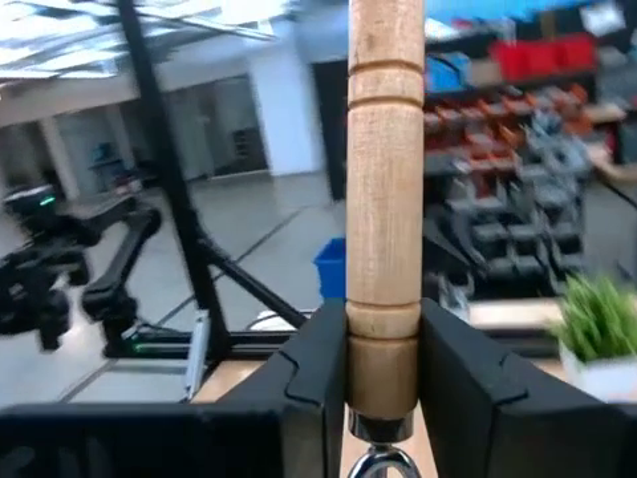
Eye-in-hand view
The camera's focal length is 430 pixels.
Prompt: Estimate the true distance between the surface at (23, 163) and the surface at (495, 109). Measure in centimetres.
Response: 518 cm.

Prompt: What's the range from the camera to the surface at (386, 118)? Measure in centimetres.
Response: 9 cm.

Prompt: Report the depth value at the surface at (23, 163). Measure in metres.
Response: 4.99 m.

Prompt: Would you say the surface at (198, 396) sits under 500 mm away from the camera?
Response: No.

